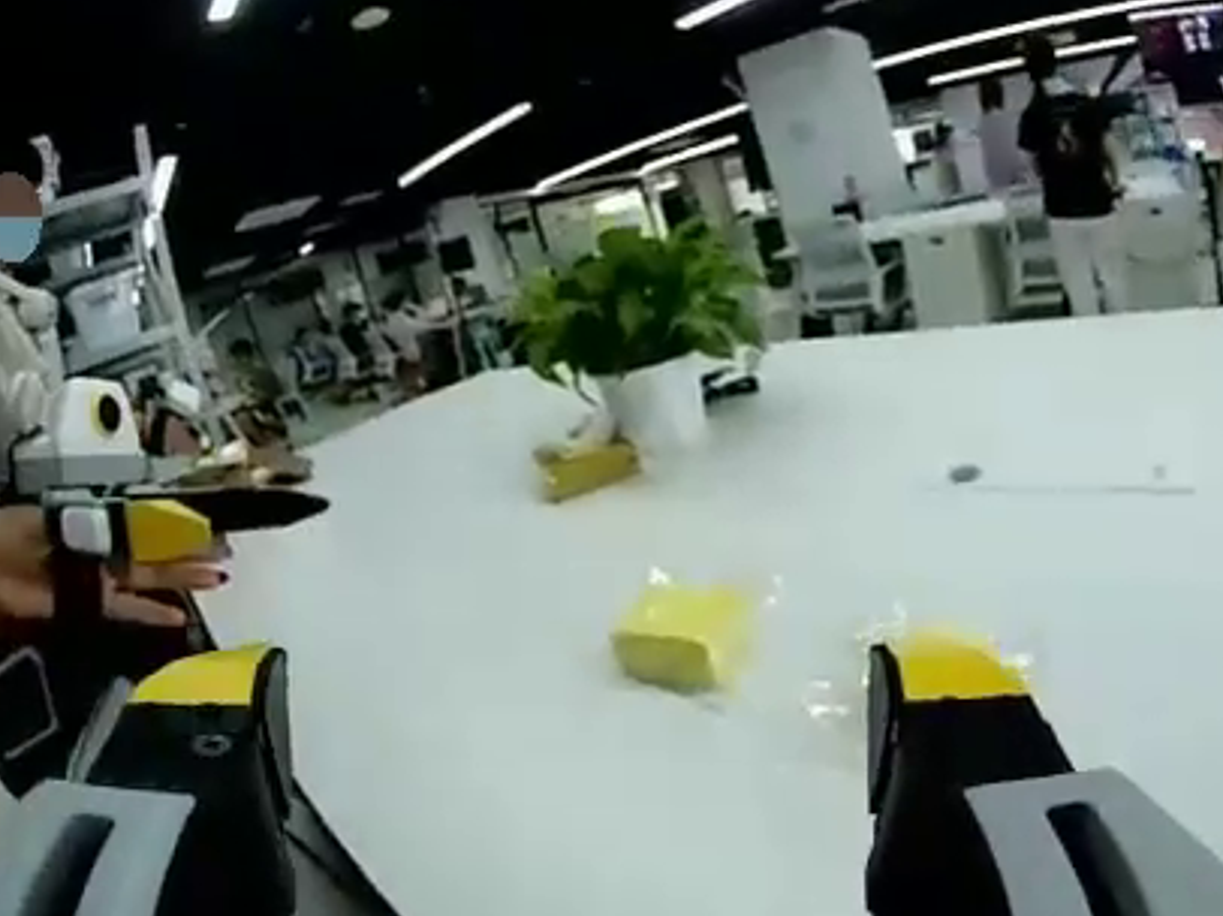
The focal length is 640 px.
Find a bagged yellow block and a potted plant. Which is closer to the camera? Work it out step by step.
Bagged yellow block: pixel (682, 640), depth ≈ 40.9 cm
Potted plant: pixel (628, 317), depth ≈ 78.0 cm
Depths: 40.9 < 78.0
Closer: bagged yellow block
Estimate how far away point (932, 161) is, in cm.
482.6
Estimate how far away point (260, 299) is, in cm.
554.6
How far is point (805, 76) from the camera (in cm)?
523.1
